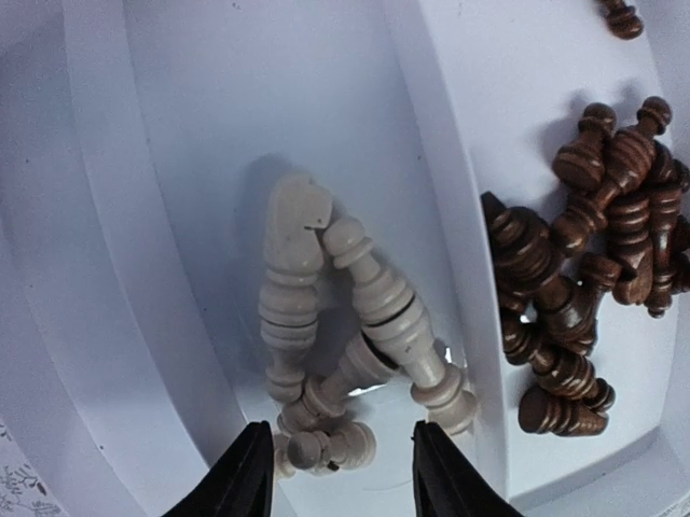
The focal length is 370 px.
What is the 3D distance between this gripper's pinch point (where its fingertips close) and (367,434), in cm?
1.8

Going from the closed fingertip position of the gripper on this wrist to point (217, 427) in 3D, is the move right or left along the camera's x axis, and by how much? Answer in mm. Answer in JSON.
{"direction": "left", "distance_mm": 38}

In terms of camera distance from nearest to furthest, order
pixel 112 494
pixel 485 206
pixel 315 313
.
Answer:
pixel 485 206 < pixel 315 313 < pixel 112 494

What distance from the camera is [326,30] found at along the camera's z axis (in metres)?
0.09

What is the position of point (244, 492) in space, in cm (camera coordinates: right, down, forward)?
(-2.2, 5.3, 6.8)

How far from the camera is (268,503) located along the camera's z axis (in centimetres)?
8.8

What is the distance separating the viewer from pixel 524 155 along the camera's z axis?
0.10m

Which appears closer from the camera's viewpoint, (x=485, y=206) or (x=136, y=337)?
(x=485, y=206)

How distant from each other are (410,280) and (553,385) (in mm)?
59

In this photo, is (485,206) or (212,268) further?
(212,268)

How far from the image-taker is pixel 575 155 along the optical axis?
0.09 m

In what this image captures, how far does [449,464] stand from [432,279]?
5.3 cm

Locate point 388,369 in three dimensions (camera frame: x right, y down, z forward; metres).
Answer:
(0.013, 0.032, 0.096)

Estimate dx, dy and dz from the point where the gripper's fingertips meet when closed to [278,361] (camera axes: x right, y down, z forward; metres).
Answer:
(-0.018, -0.021, 0.007)

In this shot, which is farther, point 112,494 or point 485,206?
point 112,494

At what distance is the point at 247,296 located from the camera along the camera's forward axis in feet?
0.35

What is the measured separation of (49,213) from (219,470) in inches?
4.15

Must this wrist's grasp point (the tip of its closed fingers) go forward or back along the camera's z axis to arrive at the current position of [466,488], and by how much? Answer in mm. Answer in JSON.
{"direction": "back", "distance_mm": 34}

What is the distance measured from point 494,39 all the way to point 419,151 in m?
0.04

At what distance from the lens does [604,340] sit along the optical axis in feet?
0.36

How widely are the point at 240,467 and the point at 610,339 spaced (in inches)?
5.13

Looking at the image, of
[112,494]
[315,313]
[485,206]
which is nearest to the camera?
[485,206]

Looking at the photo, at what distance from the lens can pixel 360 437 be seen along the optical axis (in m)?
0.11

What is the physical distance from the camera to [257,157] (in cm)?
9.9

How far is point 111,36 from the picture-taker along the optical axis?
0.08m

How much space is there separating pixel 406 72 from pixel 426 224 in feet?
0.14

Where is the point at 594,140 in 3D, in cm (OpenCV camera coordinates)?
(7.4, -3.3, 8.6)
